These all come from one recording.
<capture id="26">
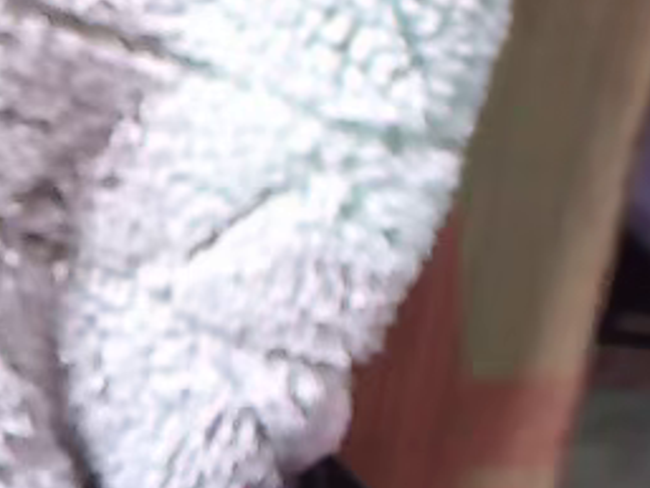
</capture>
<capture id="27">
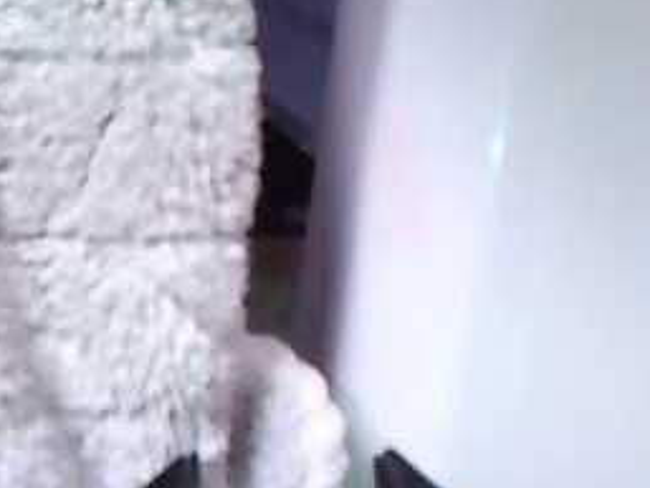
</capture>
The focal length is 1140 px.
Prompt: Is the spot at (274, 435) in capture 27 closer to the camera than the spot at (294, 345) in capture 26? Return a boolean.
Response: false

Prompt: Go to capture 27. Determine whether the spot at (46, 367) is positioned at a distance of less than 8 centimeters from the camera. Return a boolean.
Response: false

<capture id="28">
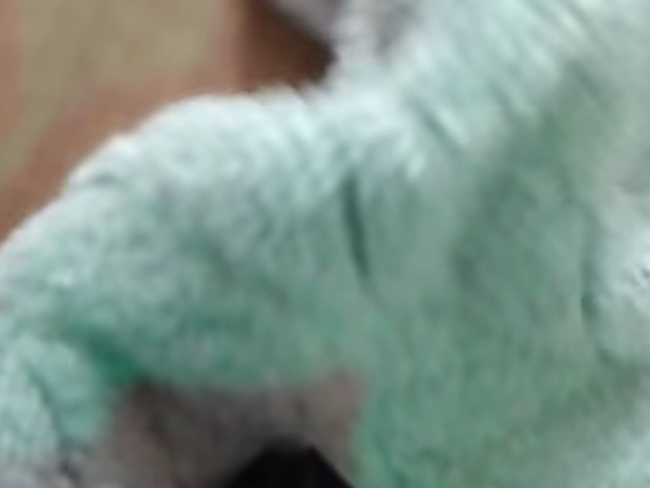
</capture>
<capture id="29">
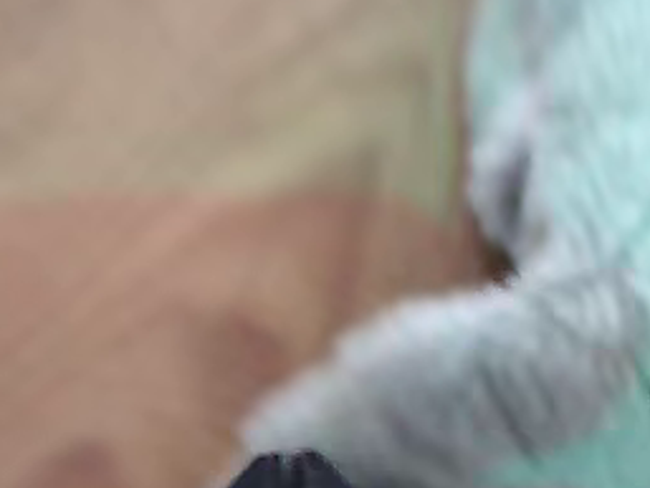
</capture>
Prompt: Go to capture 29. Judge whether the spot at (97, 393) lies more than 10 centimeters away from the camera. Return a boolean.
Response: true

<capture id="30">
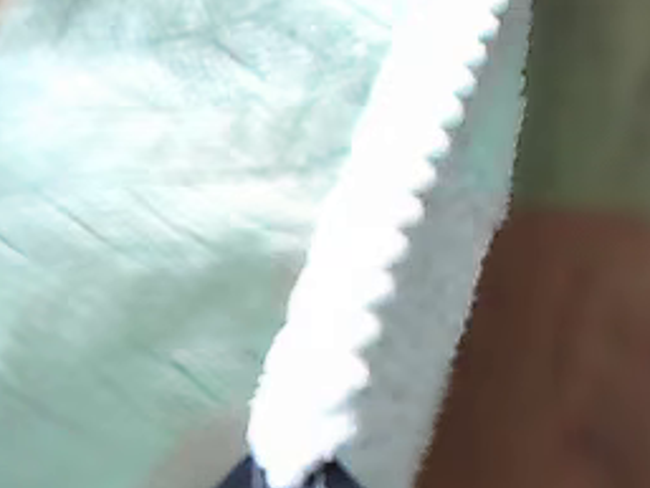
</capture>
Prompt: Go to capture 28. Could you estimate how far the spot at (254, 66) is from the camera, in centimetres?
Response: 13.8 centimeters

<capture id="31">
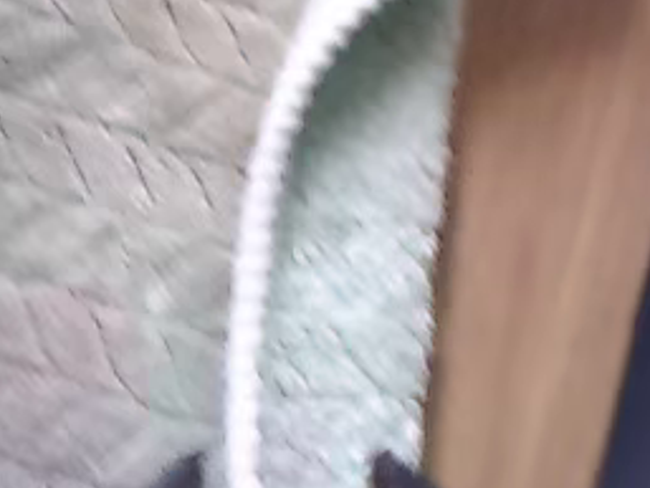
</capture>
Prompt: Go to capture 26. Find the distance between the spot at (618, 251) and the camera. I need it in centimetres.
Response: 13.1 centimeters

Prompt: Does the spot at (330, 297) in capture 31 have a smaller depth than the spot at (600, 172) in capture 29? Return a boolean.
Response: false

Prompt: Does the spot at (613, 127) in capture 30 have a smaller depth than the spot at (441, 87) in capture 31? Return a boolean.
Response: true

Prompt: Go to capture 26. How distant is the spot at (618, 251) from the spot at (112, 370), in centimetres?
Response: 5.9 centimeters

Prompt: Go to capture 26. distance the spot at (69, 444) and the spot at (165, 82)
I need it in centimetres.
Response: 3.7 centimeters

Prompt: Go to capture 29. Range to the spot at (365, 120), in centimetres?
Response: 17.3 centimeters

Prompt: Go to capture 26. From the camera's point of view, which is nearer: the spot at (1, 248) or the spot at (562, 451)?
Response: the spot at (1, 248)

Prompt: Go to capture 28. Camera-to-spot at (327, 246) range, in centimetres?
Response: 11.8 centimeters

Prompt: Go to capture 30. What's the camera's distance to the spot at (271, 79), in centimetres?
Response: 27.3 centimeters

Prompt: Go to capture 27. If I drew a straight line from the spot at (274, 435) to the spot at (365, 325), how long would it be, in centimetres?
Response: 2.5 centimeters

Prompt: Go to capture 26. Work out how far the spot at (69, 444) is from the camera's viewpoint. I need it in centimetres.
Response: 11.1 centimeters

